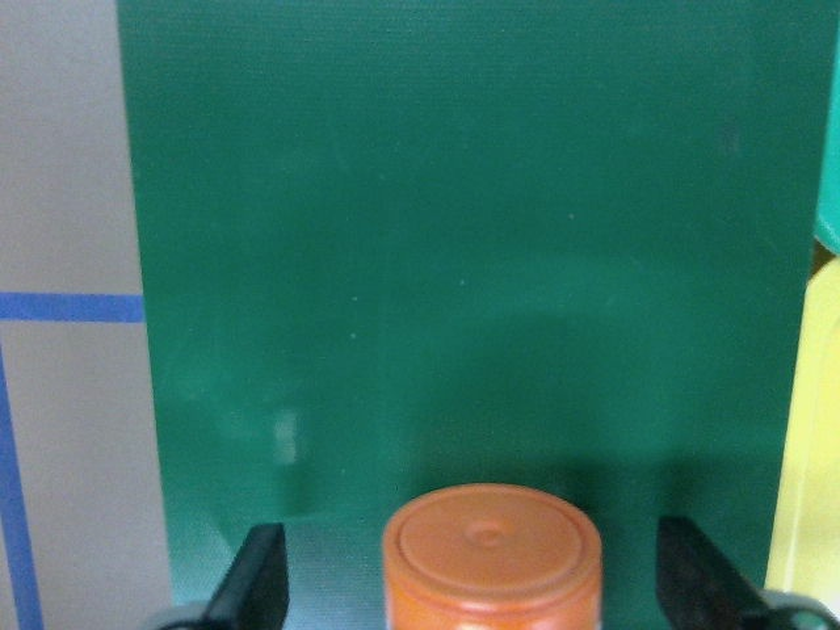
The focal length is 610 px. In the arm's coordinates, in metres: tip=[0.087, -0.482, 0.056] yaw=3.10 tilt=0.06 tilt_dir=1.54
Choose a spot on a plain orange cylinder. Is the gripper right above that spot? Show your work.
Plain orange cylinder: pixel (479, 557)
Spot straight below the gripper: (467, 534)
Gap right in the image ≈ 0.000 m
Gap up in the image ≈ 0.013 m, ignoring height (the point only appears below the landing spot because of the viewpoint)
Image right, in the arm's axes = (cos(yaw), sin(yaw)) = (cos(3.10), sin(3.10)) = (-0.999, 0.042)
Image up, in the arm's axes = (-sin(yaw), cos(yaw)) = (-0.042, -0.999)
Move = gap right * image right + gap up * image up = 0.000 * (-0.999, 0.042) + 0.013 * (-0.042, -0.999) = (-0.001, -0.013) m
Target = tip + move = (0.087, -0.482) + (-0.001, -0.013) = (0.086, -0.495) m
Distance to move = sqrt((-0.001)^2 + (-0.013)^2) = 0.013 m
Lined up (within 0.02 m)? 0.013 < 0.02, so yes
